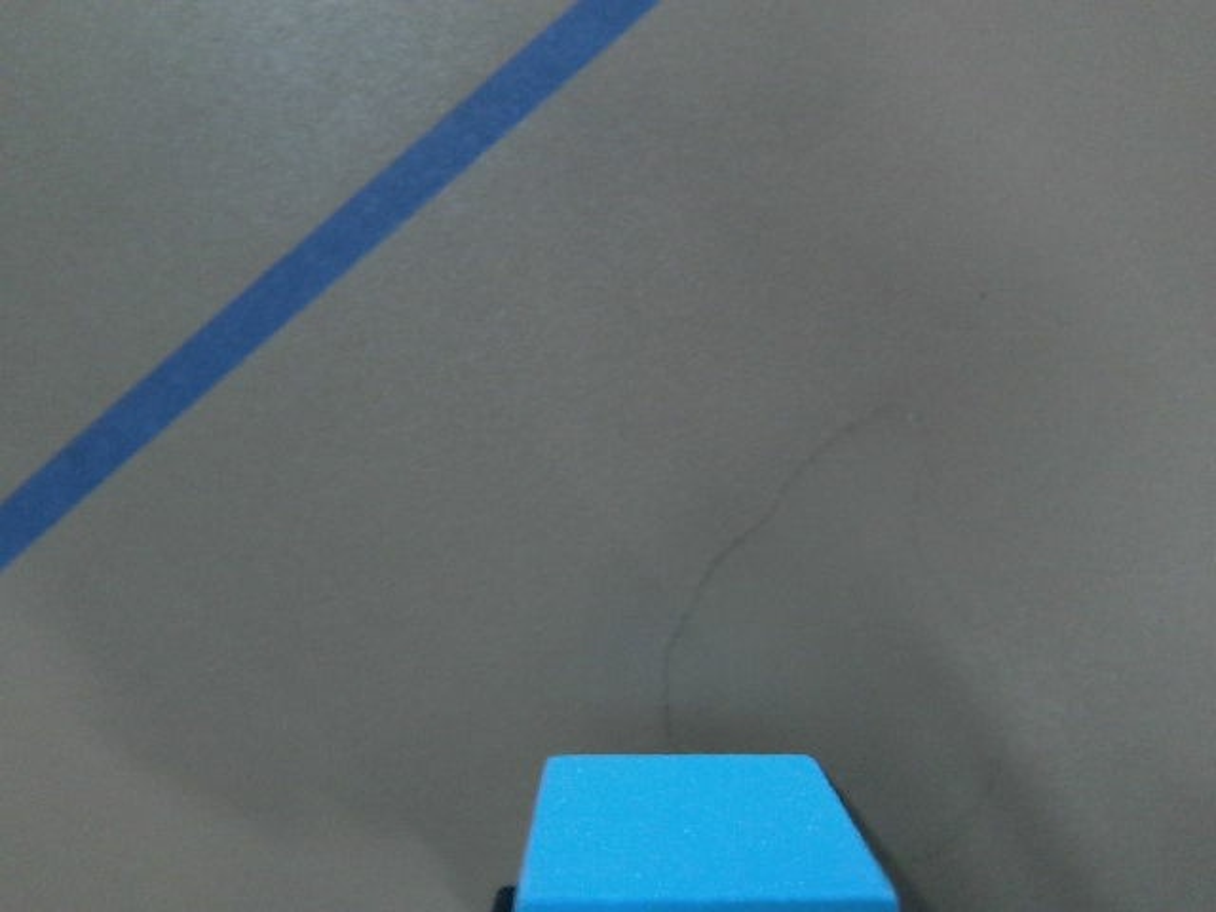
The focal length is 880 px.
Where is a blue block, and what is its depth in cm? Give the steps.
Location: (715, 831)
Opposite edges: (531, 833), (857, 833)
Size in the image = 857 - 531 = 326 px
True size: about 4.6 cm
Distance = focal length * true size / size in the image = 880 * 4.6 / 326 = 12.4 cm
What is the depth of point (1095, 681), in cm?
16.8
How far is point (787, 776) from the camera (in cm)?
14.3
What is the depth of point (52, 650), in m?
0.179
